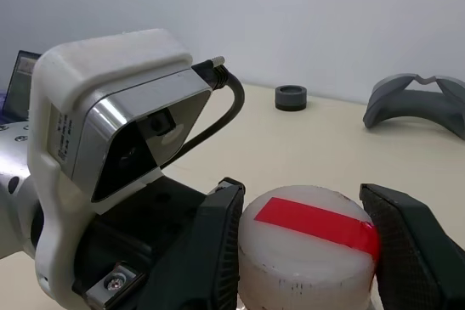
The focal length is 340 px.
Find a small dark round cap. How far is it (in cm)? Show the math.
Position in the image: (290, 96)
Opposite edges: (275, 98), (306, 98)
Size in pixels = 306 - 275 = 31 px
Real size ≈ 5.8 cm
Distance = focal length × real size / size in pixels = 340 × 5.8 / 31 = 63.6 cm
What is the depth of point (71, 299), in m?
0.141
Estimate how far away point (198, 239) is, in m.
0.069
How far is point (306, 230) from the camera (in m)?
0.085
